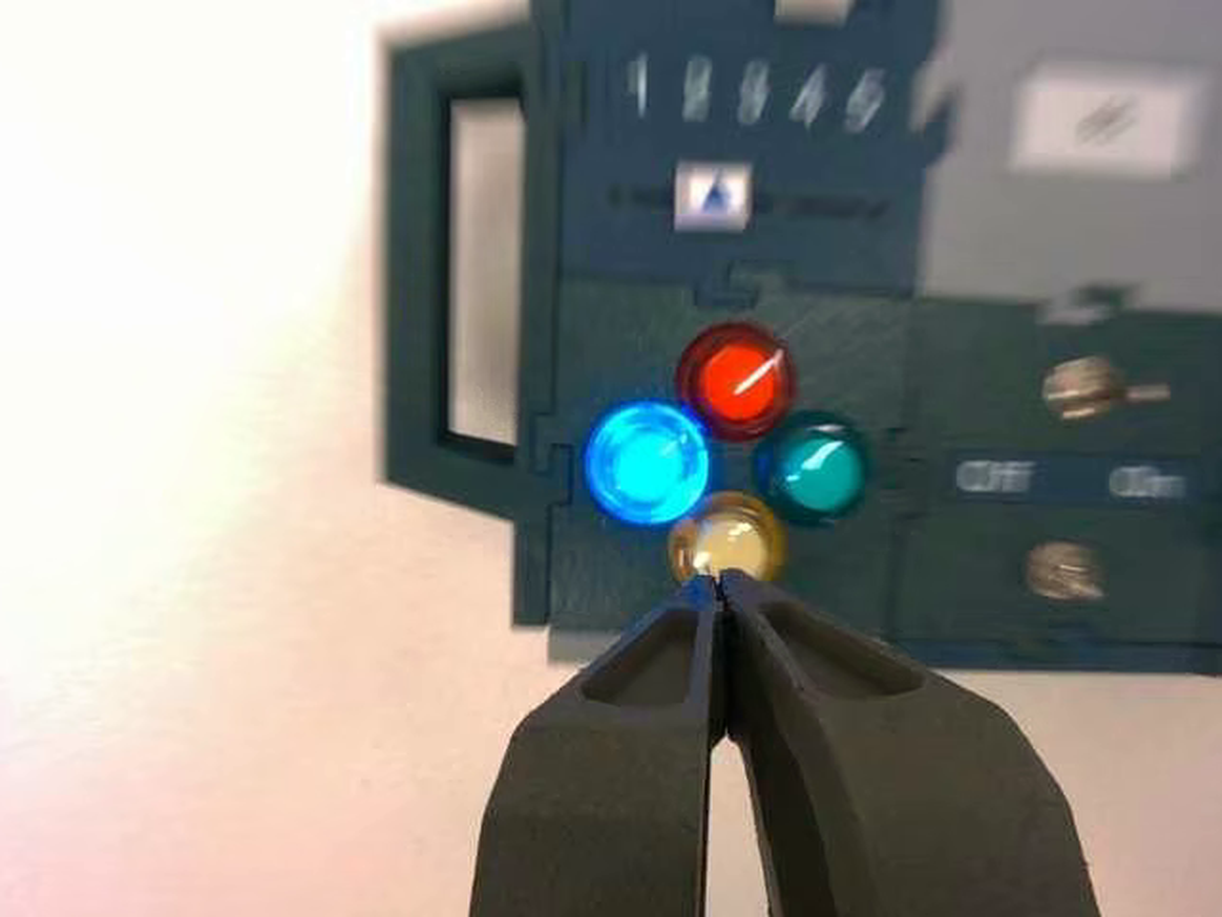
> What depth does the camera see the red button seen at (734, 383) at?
22.8 centimeters
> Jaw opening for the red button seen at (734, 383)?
3.3 centimeters
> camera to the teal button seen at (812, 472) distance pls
23.1 centimeters
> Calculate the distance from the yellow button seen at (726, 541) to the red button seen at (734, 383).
4.4 centimeters
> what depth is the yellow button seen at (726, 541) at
23.2 centimeters
